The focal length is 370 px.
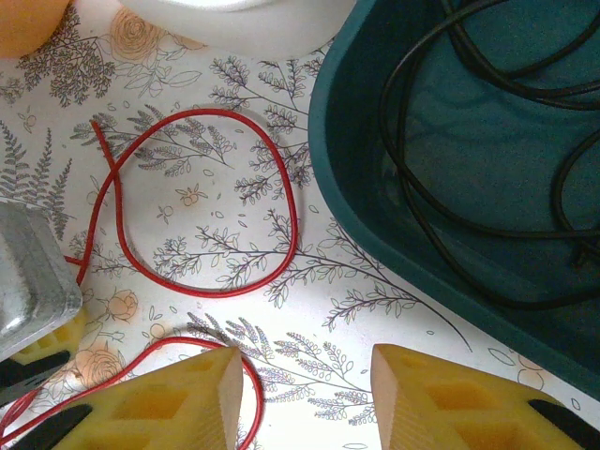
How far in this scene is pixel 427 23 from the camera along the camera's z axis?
144 mm

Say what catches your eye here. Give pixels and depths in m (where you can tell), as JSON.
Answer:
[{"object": "black cable", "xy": [417, 187]}, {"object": "teal bin", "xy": [347, 187], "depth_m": 0.116}]

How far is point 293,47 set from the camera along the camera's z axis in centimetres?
16.9

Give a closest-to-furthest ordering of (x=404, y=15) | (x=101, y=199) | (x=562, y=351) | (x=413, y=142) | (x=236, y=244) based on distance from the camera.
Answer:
(x=562, y=351), (x=404, y=15), (x=413, y=142), (x=236, y=244), (x=101, y=199)

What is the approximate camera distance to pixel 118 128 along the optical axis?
212 millimetres

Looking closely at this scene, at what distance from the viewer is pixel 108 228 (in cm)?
20.7

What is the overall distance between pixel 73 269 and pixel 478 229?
21.5 centimetres

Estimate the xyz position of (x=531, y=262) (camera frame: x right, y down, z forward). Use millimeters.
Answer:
(93, 15, 148)

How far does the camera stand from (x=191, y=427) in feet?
0.189

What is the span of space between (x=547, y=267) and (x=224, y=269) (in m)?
0.144

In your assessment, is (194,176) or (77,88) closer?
(194,176)

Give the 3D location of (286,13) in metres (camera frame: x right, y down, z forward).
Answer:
(-0.006, -0.081, 0.139)

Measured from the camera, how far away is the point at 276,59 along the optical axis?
0.184m

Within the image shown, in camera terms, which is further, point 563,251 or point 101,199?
point 101,199

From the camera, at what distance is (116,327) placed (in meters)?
0.199

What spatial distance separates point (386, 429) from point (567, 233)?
0.113m

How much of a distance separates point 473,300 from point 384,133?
2.96 inches

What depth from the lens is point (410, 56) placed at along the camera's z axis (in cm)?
12.2
